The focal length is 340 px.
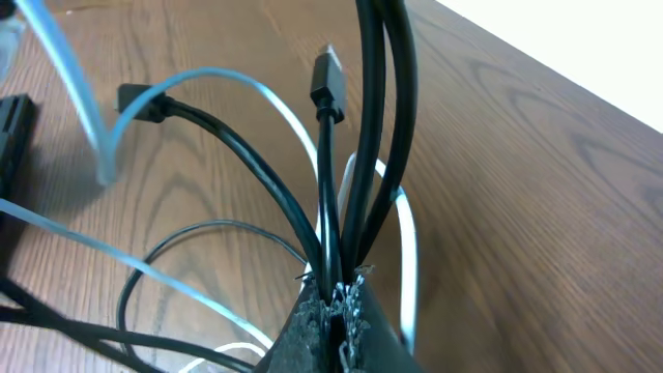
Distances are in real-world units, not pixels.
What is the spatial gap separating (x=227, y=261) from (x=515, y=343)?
24.7cm

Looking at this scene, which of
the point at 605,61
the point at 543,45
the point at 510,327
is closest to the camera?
the point at 510,327

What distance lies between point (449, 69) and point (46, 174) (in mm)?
559

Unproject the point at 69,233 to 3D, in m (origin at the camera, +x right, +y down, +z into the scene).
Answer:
(-0.250, 0.047, 0.322)

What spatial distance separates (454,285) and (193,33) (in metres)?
0.614

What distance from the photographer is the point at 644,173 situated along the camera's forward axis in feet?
1.209

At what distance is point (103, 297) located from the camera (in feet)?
0.939

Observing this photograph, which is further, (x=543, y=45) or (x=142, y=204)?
(x=543, y=45)

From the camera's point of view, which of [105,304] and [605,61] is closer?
[105,304]

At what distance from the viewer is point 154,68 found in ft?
1.769

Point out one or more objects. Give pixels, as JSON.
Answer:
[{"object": "black plug", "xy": [325, 79]}]

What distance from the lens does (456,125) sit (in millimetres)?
429

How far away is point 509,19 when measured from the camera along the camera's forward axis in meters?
0.565

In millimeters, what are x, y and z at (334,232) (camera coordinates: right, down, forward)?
(2, 14, 99)

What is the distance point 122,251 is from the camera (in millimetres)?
317

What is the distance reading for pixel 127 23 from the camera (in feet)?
2.166

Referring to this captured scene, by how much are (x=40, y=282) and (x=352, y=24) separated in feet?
1.968

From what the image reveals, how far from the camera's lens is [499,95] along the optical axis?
1.551 ft
